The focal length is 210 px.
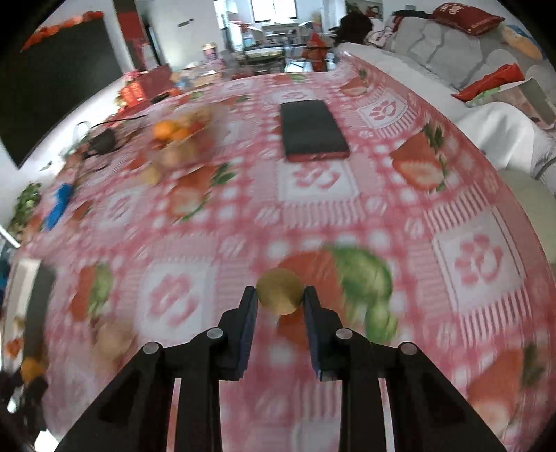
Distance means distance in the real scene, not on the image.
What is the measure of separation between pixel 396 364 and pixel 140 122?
64.0cm

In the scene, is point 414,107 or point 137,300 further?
point 414,107

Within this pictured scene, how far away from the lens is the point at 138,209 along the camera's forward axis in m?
0.217

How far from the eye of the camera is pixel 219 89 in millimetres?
423

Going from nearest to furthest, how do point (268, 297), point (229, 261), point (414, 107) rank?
point (268, 297) → point (229, 261) → point (414, 107)

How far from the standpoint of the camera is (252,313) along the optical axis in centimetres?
9.6

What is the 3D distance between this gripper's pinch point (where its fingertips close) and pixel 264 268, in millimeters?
35

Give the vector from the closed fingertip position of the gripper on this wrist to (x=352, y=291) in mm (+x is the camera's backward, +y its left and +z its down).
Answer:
(-11, -49, 1)

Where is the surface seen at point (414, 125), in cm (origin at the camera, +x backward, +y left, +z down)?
(-20.0, -16.6, -13.8)

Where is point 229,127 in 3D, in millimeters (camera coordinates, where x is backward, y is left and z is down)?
(-291, 78, -169)

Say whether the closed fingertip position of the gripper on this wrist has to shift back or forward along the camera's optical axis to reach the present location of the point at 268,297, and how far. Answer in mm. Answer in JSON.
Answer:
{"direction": "back", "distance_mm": 24}

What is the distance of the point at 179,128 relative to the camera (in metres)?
0.241

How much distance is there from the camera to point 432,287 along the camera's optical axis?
0.129 m

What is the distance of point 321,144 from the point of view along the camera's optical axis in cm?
22.3

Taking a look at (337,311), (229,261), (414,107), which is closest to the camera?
(337,311)

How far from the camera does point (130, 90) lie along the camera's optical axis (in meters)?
1.497

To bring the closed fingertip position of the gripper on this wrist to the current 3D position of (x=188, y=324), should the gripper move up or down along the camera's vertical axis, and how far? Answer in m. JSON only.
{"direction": "down", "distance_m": 0.028}

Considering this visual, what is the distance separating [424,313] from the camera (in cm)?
12.1

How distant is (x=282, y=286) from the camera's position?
0.350 feet

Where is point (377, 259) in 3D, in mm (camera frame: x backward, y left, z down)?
(-150, -74, 17)

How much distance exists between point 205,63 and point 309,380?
1.240 meters

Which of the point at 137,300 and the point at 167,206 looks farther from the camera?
the point at 167,206

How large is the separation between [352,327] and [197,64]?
1.279m

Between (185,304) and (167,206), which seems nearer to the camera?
(185,304)

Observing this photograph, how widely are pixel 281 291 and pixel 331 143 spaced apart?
18.6 cm

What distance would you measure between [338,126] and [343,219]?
0.481 ft

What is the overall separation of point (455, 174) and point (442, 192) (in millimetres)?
26
